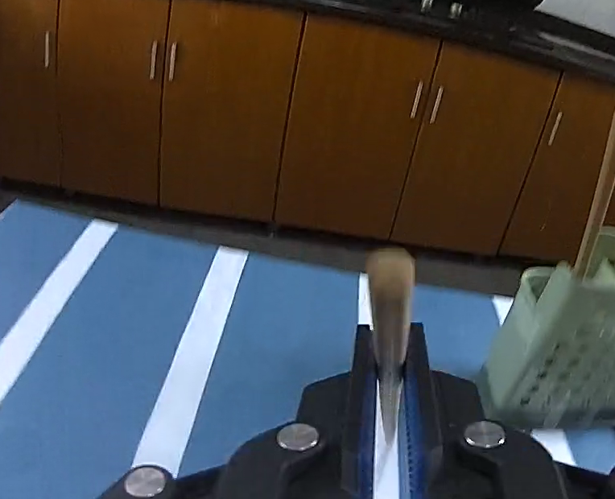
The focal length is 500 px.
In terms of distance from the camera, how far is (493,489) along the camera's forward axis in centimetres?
6.6

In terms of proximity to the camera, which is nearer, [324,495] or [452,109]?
[324,495]

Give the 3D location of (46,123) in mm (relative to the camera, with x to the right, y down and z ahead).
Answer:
(-863, -385, 1411)

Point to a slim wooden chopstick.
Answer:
[390,290]

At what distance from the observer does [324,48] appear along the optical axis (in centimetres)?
124.5

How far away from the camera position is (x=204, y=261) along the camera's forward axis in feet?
1.418

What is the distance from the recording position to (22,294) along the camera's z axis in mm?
355

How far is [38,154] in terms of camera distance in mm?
1475

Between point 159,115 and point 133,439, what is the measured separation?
4.120 feet

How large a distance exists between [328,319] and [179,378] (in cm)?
13.2

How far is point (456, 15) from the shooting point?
4.249 ft

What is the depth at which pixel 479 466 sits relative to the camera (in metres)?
0.070

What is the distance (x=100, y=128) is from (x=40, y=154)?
10.74 inches

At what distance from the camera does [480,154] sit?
1.386 m

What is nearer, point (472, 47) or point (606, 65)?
point (472, 47)

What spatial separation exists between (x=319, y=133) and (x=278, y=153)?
0.136 m

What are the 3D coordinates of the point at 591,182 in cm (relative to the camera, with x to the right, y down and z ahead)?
(91.2, -21.3, 140.3)

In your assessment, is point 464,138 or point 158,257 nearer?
point 158,257
